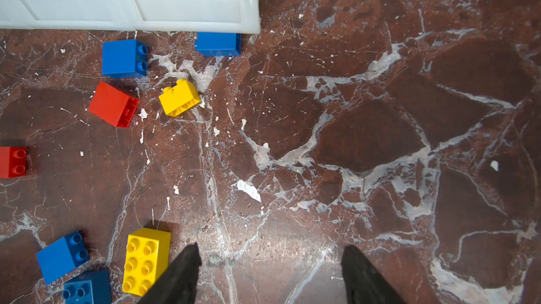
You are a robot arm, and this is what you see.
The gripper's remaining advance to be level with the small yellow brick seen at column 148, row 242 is 8cm.
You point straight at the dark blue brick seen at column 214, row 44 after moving 5cm to the left and 6cm up.
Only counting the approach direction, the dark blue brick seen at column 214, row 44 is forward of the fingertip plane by 16cm.
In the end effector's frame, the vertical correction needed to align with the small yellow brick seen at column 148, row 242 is 9cm down.
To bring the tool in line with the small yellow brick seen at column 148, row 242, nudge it left.
